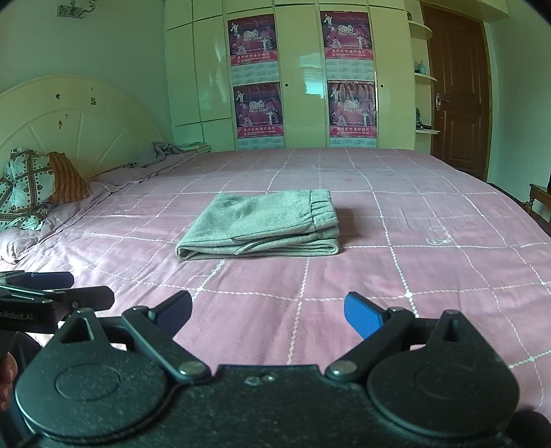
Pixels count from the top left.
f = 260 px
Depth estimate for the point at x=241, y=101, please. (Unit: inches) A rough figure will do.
Around 72 inches
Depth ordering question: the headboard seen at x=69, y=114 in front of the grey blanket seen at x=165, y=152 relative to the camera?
Yes
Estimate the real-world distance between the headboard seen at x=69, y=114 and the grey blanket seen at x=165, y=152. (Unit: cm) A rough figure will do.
Around 66 centimeters
